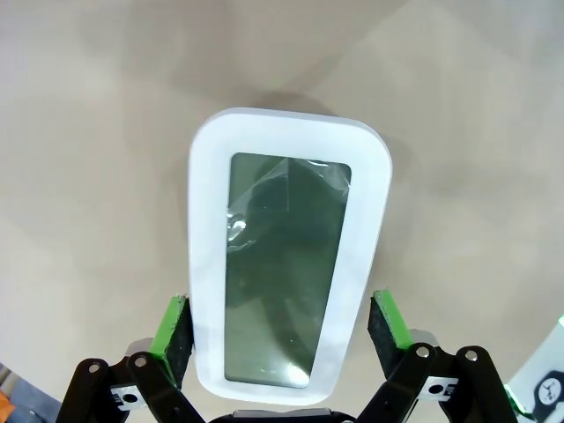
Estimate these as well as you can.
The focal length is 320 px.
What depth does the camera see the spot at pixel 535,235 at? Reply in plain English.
The camera is separated from the spot at pixel 535,235 by 0.161 m.

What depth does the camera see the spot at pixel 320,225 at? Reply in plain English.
The camera is separated from the spot at pixel 320,225 by 0.111 m.

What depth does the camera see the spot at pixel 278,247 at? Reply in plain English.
The camera is separated from the spot at pixel 278,247 by 0.114 m.

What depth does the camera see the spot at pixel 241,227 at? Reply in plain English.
The camera is separated from the spot at pixel 241,227 by 0.112 m.

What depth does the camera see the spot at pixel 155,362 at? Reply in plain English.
The camera is separated from the spot at pixel 155,362 by 0.091 m.

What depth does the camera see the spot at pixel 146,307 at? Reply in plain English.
The camera is separated from the spot at pixel 146,307 by 0.182 m.

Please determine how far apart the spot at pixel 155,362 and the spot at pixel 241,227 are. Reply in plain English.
In the real scene, the spot at pixel 155,362 and the spot at pixel 241,227 are separated by 0.055 m, point to point.

